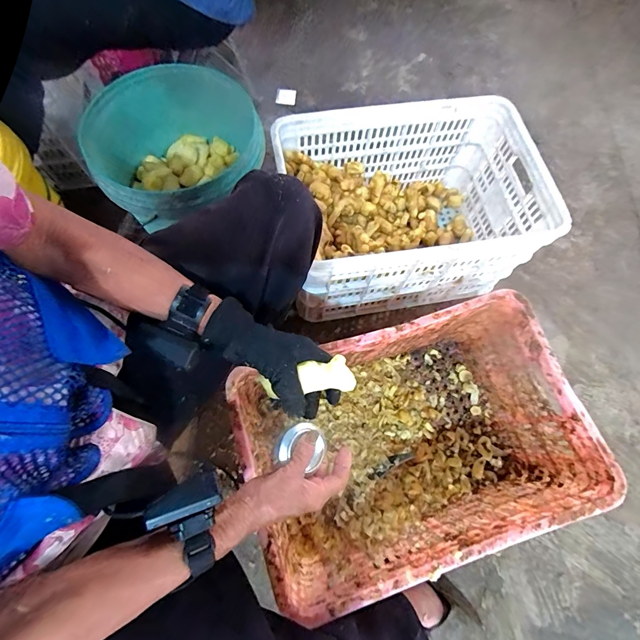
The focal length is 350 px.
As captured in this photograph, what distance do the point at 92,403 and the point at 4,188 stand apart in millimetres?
197

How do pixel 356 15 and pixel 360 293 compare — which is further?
pixel 356 15

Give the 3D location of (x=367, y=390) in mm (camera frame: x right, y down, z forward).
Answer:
(102, 151, 762)

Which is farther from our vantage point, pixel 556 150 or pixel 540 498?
pixel 556 150

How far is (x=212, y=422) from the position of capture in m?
0.78

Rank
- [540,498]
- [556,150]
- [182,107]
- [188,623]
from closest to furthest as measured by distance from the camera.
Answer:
[188,623]
[540,498]
[182,107]
[556,150]

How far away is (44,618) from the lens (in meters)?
0.27

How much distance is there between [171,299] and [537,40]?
4.760 feet

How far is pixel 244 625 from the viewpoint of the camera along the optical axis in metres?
0.35

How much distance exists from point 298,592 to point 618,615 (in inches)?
26.13

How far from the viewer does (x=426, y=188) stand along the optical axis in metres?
0.95

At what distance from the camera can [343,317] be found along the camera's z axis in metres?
0.86

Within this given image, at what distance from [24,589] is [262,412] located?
0.46m

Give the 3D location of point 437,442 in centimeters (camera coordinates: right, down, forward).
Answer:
(25.4, 26.6, 76.4)

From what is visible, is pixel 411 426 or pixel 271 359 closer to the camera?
pixel 271 359

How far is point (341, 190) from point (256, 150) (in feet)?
0.82

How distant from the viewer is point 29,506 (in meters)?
0.26

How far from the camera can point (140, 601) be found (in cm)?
30.4

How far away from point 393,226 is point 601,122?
2.639 ft

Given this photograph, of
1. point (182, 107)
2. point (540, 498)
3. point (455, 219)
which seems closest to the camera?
point (540, 498)

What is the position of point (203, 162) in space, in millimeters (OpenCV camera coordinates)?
(-254, -342, 768)

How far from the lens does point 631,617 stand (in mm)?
683

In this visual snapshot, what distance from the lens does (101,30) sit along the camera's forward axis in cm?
68.7
